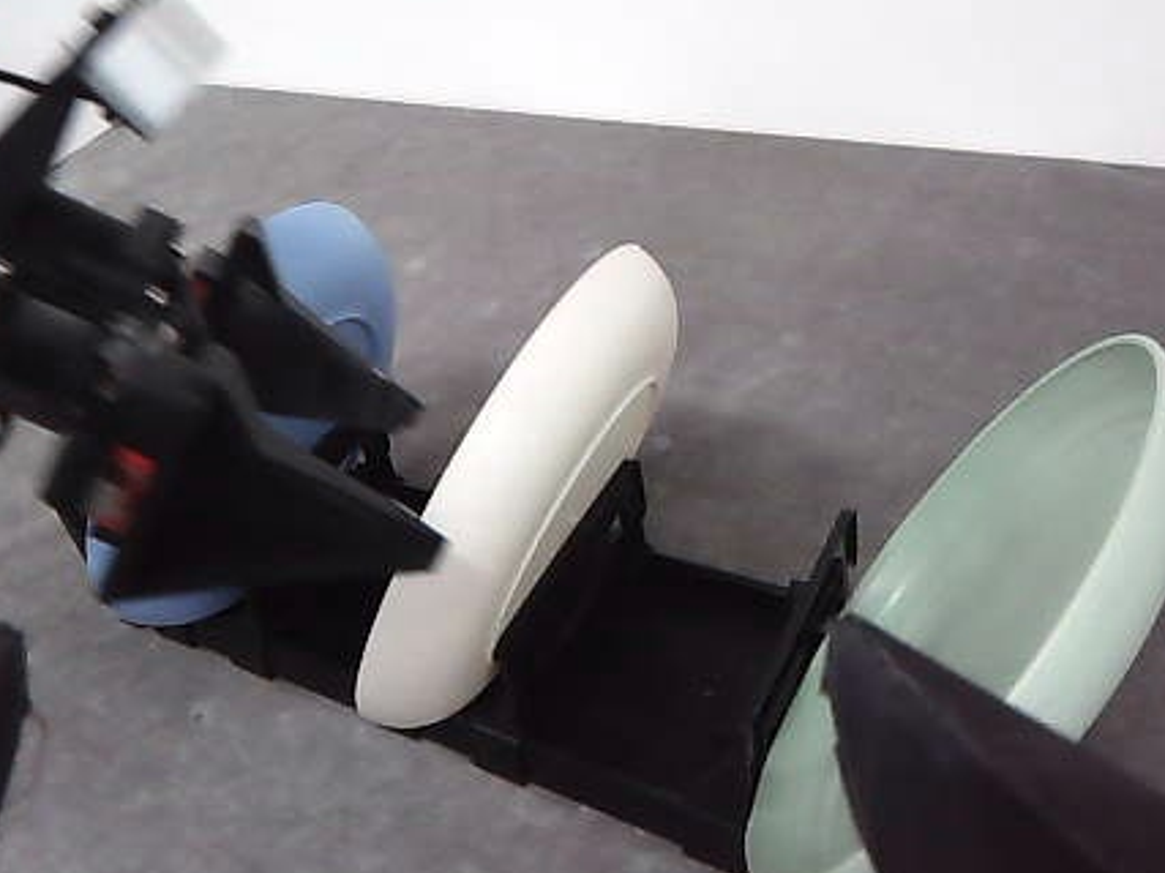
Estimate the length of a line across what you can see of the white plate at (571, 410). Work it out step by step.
Real span ≈ 17.3 cm
Opposite edges: (374, 719), (660, 270)
Span in pixels = √((660 − 374)² + (719 − 270)²) = 532 px
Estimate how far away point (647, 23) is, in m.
0.82
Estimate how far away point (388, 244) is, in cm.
82.2
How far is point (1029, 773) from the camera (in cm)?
9.1
